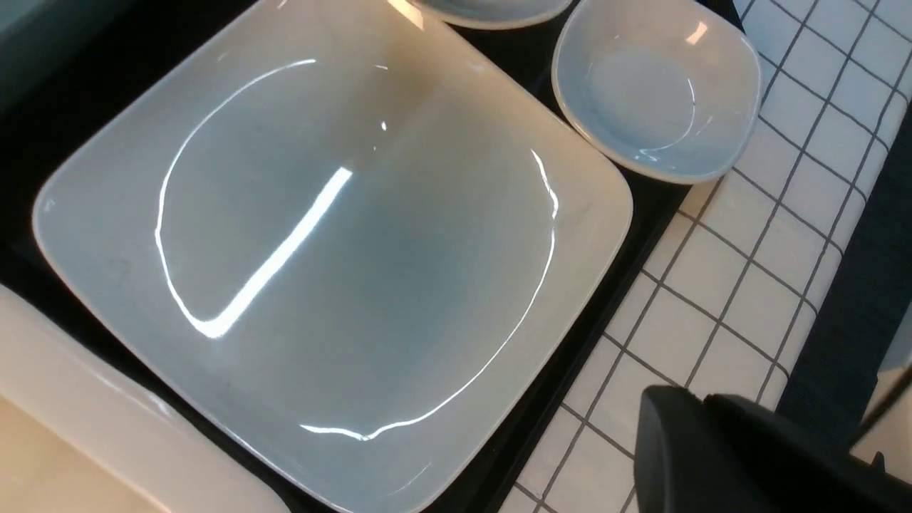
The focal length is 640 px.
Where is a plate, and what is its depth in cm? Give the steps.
Position in the image: (342, 235)
Edge pixels: (158, 81), (527, 388)
Size in pixels = sqrt((527 - 158)^2 + (388 - 81)^2) = 480 px
Actual size: about 24.0 cm
Distance from the camera = focal length * actual size / size in pixels = 640 * 24.0 / 480 = 32.0 cm
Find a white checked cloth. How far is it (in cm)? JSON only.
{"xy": [712, 314], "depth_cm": 37.4}
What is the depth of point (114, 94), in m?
0.327
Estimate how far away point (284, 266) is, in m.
0.325
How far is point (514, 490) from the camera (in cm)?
32.3
